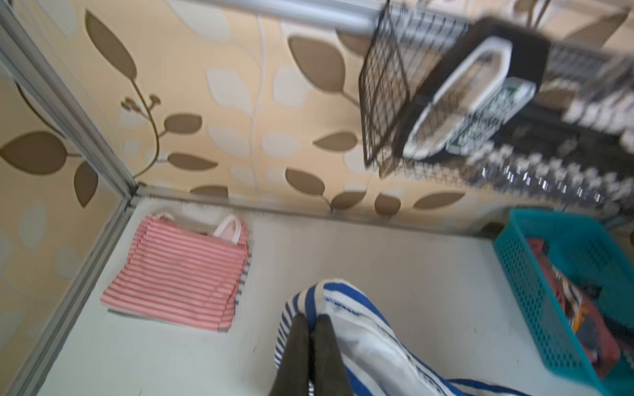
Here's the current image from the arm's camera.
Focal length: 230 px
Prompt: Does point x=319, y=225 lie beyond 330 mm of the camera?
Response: yes

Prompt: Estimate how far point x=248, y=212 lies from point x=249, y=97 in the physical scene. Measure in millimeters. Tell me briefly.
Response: Straight line: 274 mm.

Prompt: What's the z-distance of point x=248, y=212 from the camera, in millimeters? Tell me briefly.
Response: 565 mm from the camera.

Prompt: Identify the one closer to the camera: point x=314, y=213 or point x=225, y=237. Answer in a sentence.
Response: Point x=225, y=237 is the nearer one.

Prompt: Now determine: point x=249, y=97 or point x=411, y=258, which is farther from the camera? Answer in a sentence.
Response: That would be point x=411, y=258.

